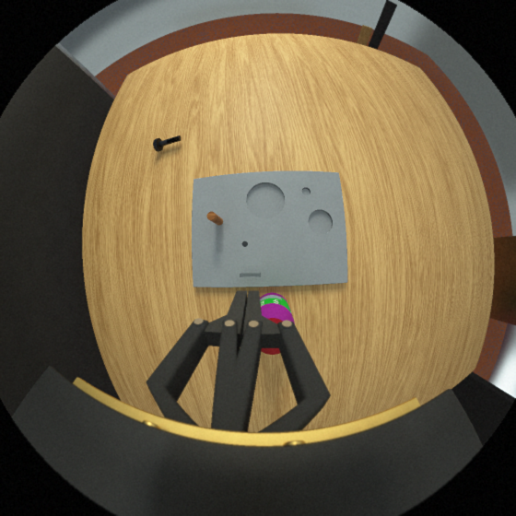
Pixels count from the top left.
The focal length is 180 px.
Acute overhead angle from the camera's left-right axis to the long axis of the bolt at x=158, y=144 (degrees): 4
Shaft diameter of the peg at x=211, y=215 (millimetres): 10
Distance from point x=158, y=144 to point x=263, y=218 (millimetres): 218
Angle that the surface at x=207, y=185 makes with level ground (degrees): 0
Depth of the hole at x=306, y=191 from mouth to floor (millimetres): 5
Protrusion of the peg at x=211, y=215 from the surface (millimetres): 34
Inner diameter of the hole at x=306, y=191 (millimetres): 11
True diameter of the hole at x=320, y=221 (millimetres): 33
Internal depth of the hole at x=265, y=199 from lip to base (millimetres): 5
